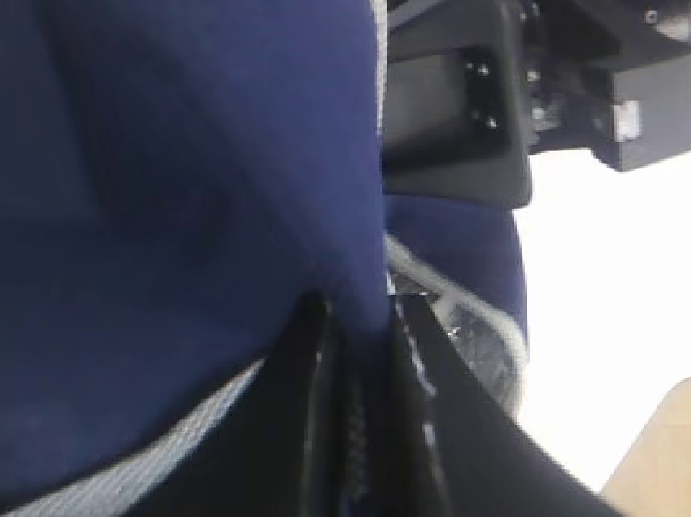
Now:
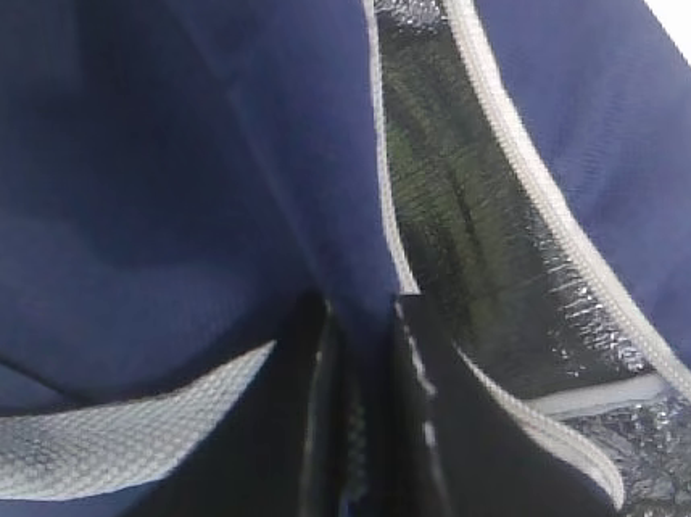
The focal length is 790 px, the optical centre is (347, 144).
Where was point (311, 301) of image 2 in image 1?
on the gripper
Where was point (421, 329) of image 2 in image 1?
on the gripper
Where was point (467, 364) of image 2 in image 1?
on the gripper
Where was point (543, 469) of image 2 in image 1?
on the gripper
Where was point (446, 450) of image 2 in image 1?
on the gripper
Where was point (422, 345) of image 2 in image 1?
on the gripper
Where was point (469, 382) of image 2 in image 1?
on the gripper
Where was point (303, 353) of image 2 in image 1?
on the gripper
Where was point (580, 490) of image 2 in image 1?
on the gripper
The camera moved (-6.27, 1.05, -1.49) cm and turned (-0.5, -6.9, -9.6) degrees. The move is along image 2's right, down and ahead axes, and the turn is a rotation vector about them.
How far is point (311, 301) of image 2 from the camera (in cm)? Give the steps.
Match in image 1: it moves with the camera, so can't triangulate
Depth ≈ 11.1 cm
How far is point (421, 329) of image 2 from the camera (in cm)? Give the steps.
Match in image 1: it moves with the camera, so can't triangulate
Depth ≈ 10.3 cm
